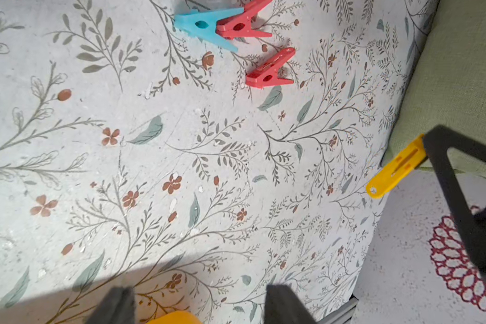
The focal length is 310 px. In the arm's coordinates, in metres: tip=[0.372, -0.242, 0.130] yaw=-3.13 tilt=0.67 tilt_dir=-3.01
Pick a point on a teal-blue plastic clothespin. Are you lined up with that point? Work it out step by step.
Teal-blue plastic clothespin: at (200, 25)
Going straight down, the gripper lands at: (77, 149)
Error right in the image ≈ 0.090 m
Error up in the image ≈ 0.063 m
Image right, in the arm's axes = (cos(yaw), sin(yaw)) = (cos(-3.13), sin(-3.13)) = (-1.000, -0.012)
Image up, in the arm's axes = (-sin(yaw), cos(yaw)) = (0.012, -1.000)
Move = error right × image right + error up × image up = 0.090 × (-1.000, -0.012) + 0.063 × (0.012, -1.000) = (-0.089, -0.064) m
New position = tip + move = (0.372, -0.242) + (-0.089, -0.064) = (0.283, -0.306) m
Distance to move = √((-0.089)² + (-0.064)²) = 0.110 m
Lined up (within 0.02 m)? 0.110 ≥ 0.02, so no
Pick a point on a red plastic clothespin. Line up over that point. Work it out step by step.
Red plastic clothespin: at (244, 20)
Going straight down, the gripper lands at: (77, 149)
Error right in the image ≈ 0.125 m
Error up in the image ≈ 0.064 m
Image right, in the arm's axes = (cos(yaw), sin(yaw)) = (cos(-3.13), sin(-3.13)) = (-1.000, -0.012)
Image up, in the arm's axes = (-sin(yaw), cos(yaw)) = (0.012, -1.000)
Move = error right × image right + error up × image up = 0.125 × (-1.000, -0.012) + 0.064 × (0.012, -1.000) = (-0.124, -0.066) m
New position = tip + move = (0.372, -0.242) + (-0.124, -0.066) = (0.248, -0.308) m
Distance to move = √((-0.124)² + (-0.066)²) = 0.140 m
Lined up to begin with (within 0.02 m)? 0.140 ≥ 0.02, so no
